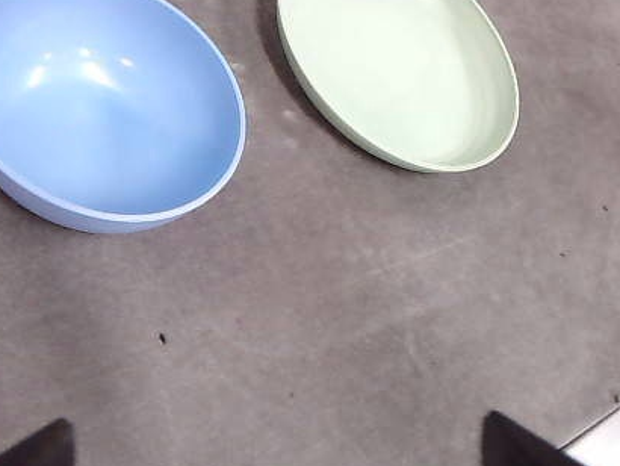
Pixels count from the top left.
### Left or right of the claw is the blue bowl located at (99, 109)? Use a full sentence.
Horizontally, the blue bowl located at (99, 109) is offset from the gripper to the left.

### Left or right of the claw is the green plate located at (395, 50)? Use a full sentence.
Horizontally, the green plate located at (395, 50) is offset from the gripper to the right.

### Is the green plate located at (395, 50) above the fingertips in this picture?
Yes.

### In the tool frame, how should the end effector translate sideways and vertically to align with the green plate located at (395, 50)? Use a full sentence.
The in-plane displacement from the gripper axis to the green plate located at (395, 50) amounts to 8.4 cm to the right and 4.5 cm up.

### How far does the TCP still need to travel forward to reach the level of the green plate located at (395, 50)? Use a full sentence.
The gripper's remaining advance to be level with the green plate located at (395, 50) is 42.7 cm.

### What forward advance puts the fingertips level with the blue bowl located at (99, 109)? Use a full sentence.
To be level with the blue bowl located at (99, 109), the gripper must still advance 26.8 cm.

